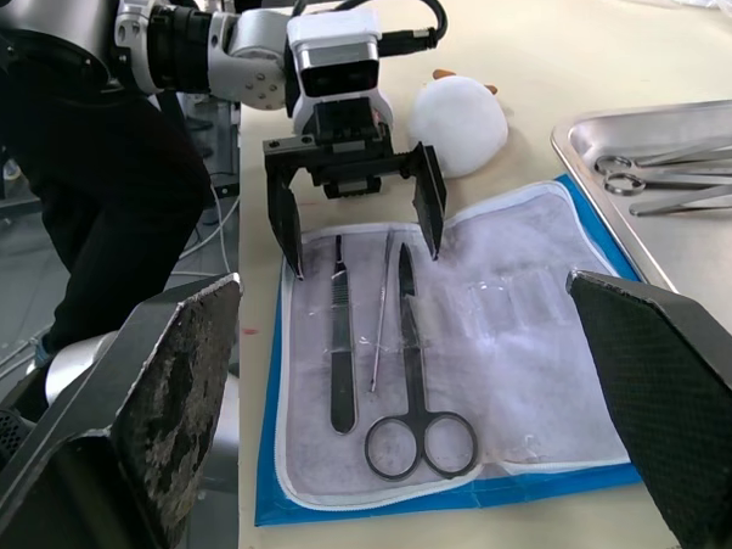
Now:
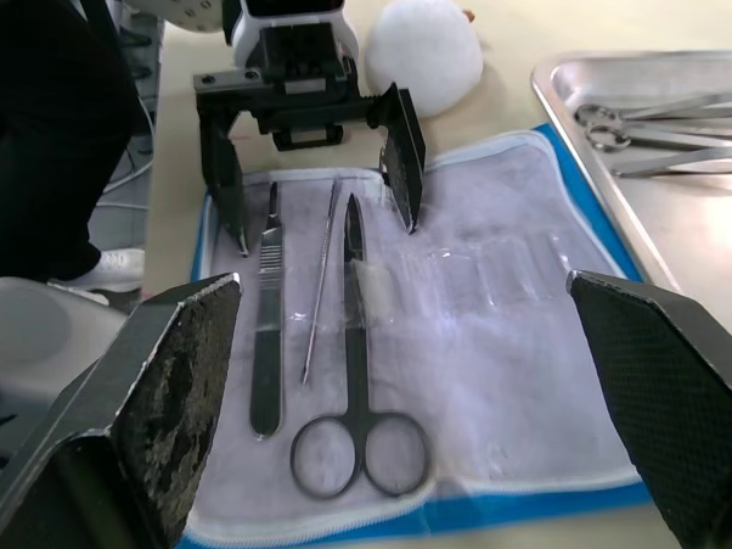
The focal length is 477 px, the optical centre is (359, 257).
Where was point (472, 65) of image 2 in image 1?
[498, 129]
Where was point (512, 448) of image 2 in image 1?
[545, 439]
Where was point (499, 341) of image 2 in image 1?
[530, 354]
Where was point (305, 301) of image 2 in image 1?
[370, 328]
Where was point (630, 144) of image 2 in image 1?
[646, 187]
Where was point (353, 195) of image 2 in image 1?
[404, 244]
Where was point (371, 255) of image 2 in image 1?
[421, 290]
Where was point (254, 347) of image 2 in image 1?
[331, 365]
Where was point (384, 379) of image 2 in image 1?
[437, 388]
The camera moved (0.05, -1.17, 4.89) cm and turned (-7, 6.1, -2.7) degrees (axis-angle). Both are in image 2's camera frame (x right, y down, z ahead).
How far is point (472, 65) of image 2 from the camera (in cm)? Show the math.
Same point in image 1: (498, 129)
Lens distortion: small
With the camera's turn undone = (498, 129) rotated by (7, -6.1, 2.7) degrees = (456, 74)
Shift in x = 456 - 472 = -16 px
Pixels from centre = 456 - 359 = 97 px
Depth = (focal length · move right - pixels from centre · move ahead) / shift = (477 · 0.05 - 97 · 4.89) / (-16) = (23.85 - 474.33) / (-16) = -450.48 / (-16) = 28.2 cm
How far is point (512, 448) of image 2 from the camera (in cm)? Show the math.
Same point in image 1: (545, 439)
Lens distortion: small
With the camera's turn undone = (545, 439) rotated by (7, -6.1, 2.7) degrees = (476, 377)
Shift in y = 377 - 448 = -71 px
Pixels from centre = 377 - 257 = 120 px
Depth = (focal length · move down - pixels from centre · move ahead) / shift = (477 · (-1.17) - 120 · 4.89) / (-71) = (-558.09 - 586.8) / (-71) = -1144.89 / (-71) = 16.1 cm
